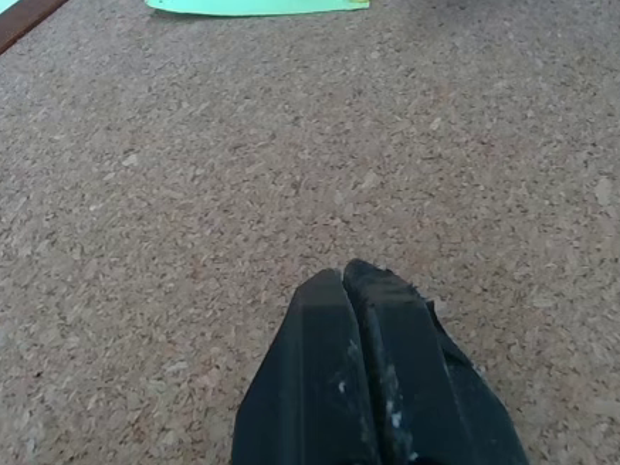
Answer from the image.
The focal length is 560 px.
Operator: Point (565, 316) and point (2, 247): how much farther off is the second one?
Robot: 2.6 cm.
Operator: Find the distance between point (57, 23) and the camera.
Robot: 19.7 cm.
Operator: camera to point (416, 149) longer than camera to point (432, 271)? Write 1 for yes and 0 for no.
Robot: 1
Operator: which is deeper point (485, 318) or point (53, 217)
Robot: Point (53, 217).
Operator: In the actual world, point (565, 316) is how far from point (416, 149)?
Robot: 5.2 cm.
